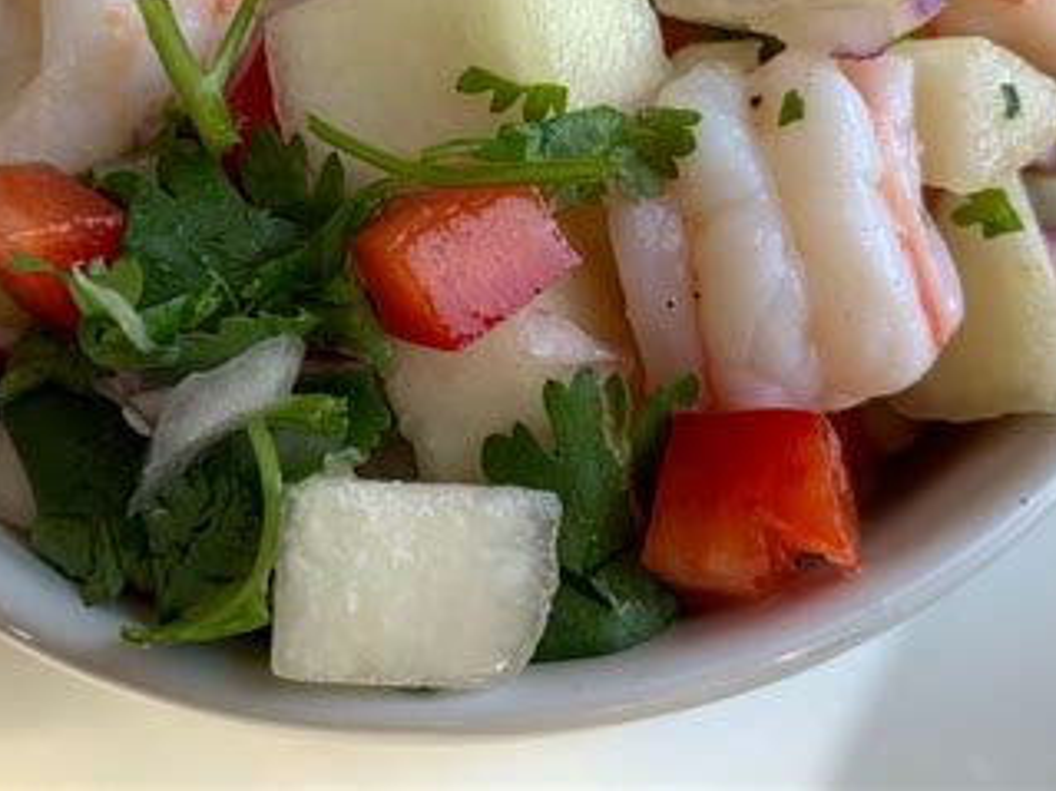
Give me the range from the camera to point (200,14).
~24.6 centimetres
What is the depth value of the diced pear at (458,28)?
~23.2 centimetres
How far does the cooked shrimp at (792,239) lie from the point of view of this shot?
~23.0 centimetres
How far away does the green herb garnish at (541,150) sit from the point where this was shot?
~22.5 centimetres
